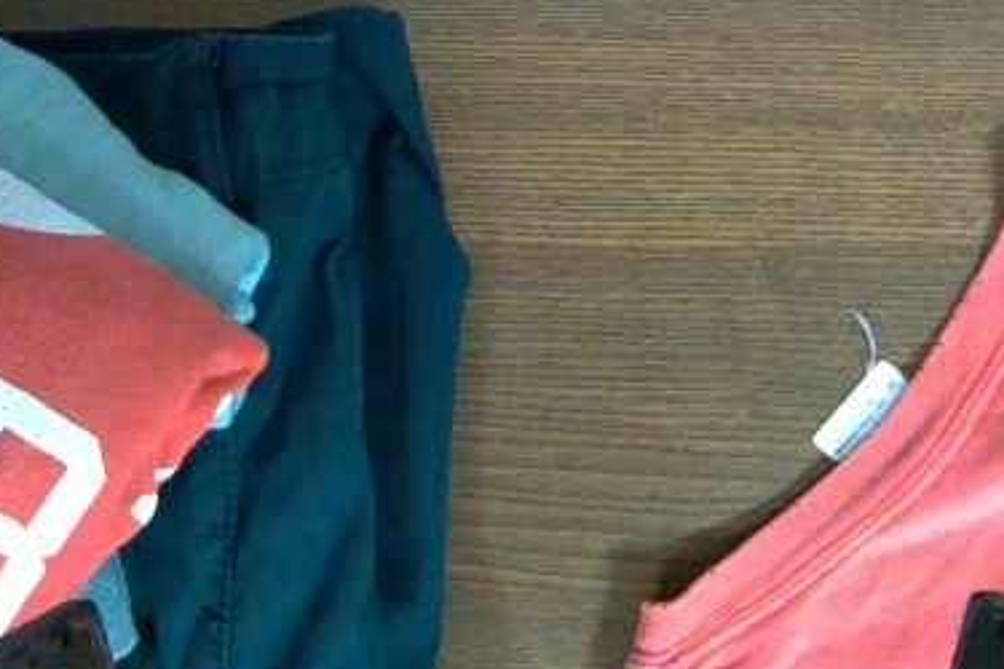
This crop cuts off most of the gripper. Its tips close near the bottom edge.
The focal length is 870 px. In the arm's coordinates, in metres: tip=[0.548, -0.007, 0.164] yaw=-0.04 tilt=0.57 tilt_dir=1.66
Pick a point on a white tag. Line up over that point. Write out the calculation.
White tag: pixel (868, 402)
Going straight down, the gripper lands at: (581, 510)
Gap right in the picture ~ 0.086 m
Gap up in the picture ~ 0.033 m
Picture right, in the arm's axes = (cos(yaw), sin(yaw)) = (cos(-0.04), sin(-0.04)) = (0.999, -0.040)
Picture up, in the arm's axes = (-sin(yaw), cos(yaw)) = (0.040, 0.999)
Move = gap right * picture right + gap up * picture up = 0.086 * (0.999, -0.040) + 0.033 * (0.040, 0.999) = (0.087, 0.030) m
New position = tip + move = (0.548, -0.007) + (0.087, 0.030) = (0.635, 0.023) m
Distance to move = sqrt(0.087**2 + 0.030**2) = 0.092 m
Lined up to begin with (within 0.02 m)? 0.092 >= 0.02, so no
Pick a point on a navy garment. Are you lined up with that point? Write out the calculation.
Navy garment: pixel (285, 557)
Going straight down, the gripper lands at: (581, 510)
Gap right in the picture ~ -0.078 m
Gap up in the picture ~ -0.011 m
Picture right, in the arm's axes = (cos(yaw), sin(yaw)) = (cos(-0.04), sin(-0.04)) = (0.999, -0.040)
Picture up, in the arm's axes = (-sin(yaw), cos(yaw)) = (0.040, 0.999)
Move = gap right * picture right + gap up * picture up = -0.078 * (0.999, -0.040) + (-0.011) * (0.040, 0.999) = (-0.078, -0.008) m
New position = tip + move = (0.548, -0.007) + (-0.078, -0.008) = (0.470, -0.015) m
Distance to move = sqrt((-0.078)**2 + (-0.008)**2) = 0.078 m
Lined up (within 0.02 m)? 0.078 >= 0.02, so no
